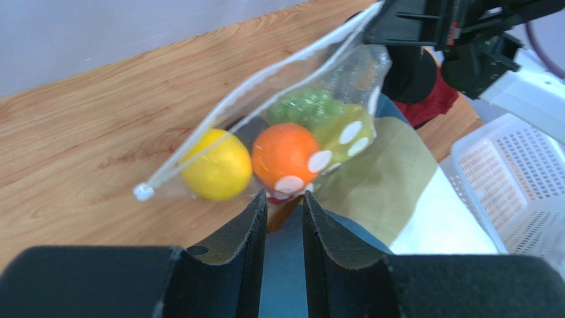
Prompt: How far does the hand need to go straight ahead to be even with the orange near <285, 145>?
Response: Around 9.3 cm.

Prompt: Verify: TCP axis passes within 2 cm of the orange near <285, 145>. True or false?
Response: False.

